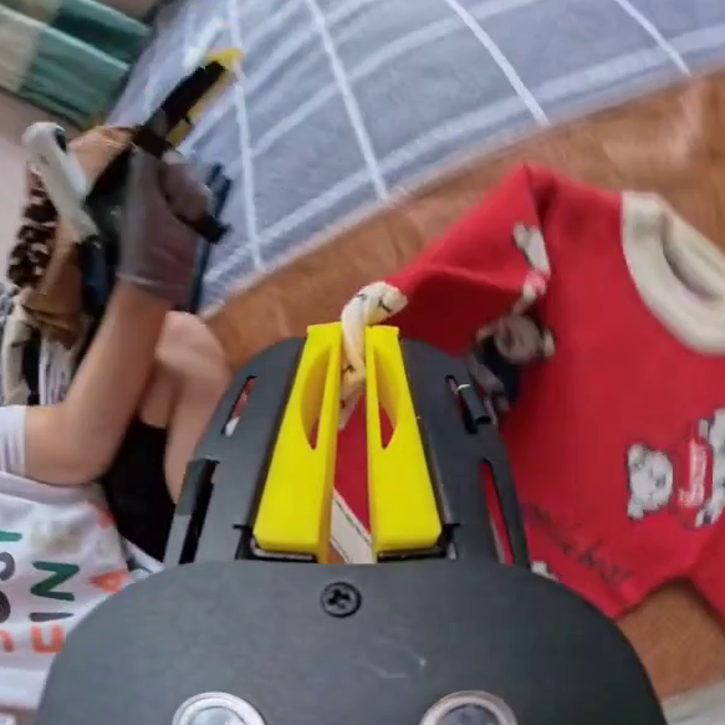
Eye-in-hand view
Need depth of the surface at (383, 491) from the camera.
I'd estimate 7.0cm.
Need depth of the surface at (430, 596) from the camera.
I'd estimate 4.7cm.
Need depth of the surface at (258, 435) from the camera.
I'd estimate 7.9cm.
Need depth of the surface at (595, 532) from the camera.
I'd estimate 23.8cm.
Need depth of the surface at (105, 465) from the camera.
I'd estimate 33.2cm.
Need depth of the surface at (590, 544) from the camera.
I'd estimate 23.9cm.
